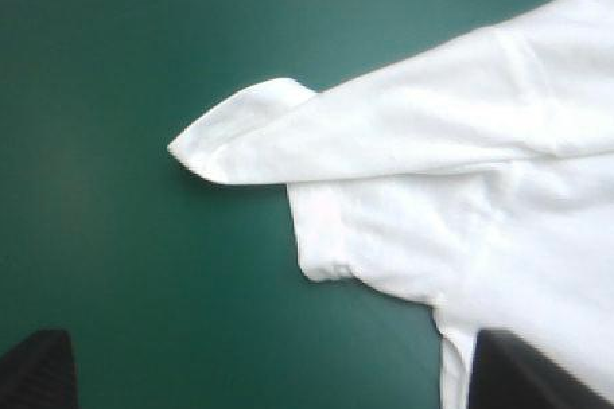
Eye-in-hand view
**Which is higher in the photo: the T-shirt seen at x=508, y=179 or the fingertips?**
The T-shirt seen at x=508, y=179 is higher in the photo.

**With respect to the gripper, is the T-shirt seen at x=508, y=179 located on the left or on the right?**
The T-shirt seen at x=508, y=179? right.

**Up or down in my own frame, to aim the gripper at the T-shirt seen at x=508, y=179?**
Shift down.

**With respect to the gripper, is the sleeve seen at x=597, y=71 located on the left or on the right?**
The sleeve seen at x=597, y=71? right.

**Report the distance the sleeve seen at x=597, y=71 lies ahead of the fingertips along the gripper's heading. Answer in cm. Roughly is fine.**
Estimated 23 centimeters.

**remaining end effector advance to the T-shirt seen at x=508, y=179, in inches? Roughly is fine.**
About 8 inches along the axis.

